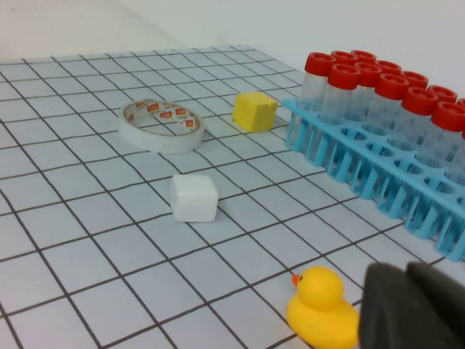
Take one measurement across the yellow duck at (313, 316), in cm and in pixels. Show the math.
Real size ≈ 3.8 cm
Endpoints: (291, 327), (346, 301)
Apparent size = √((346 − 291)² + (327 − 301)²) = 61 px
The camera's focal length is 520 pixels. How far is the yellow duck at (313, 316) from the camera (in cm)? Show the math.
Depth = focal length × real size / apparent size = 520 × 3.8 / 61 = 32.4 cm
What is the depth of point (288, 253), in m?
0.410
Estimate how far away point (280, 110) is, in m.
0.665
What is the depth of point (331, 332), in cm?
31.8
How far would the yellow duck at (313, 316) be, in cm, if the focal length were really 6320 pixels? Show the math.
Depth = focal length × real size / apparent size = 6320 × 3.8 / 61 = 393.7 cm
